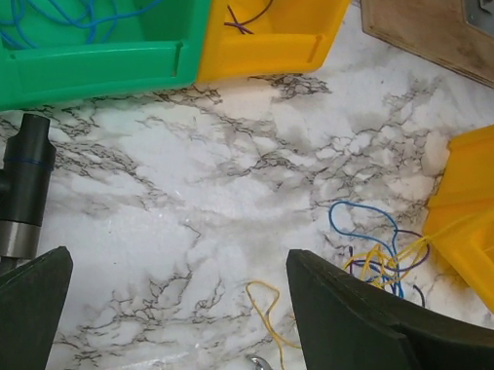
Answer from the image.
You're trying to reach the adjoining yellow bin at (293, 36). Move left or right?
I'd say right.

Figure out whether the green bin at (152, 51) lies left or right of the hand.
Pretty sure it's left.

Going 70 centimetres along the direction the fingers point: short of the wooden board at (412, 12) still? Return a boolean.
false

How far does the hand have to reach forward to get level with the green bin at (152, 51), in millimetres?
Roughly 126 millimetres ahead of the tips.

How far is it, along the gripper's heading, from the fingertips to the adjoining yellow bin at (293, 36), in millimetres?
Roughly 186 millimetres.

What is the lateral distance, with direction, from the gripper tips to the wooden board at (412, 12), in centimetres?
For the wooden board at (412, 12): 24.0 centimetres right.

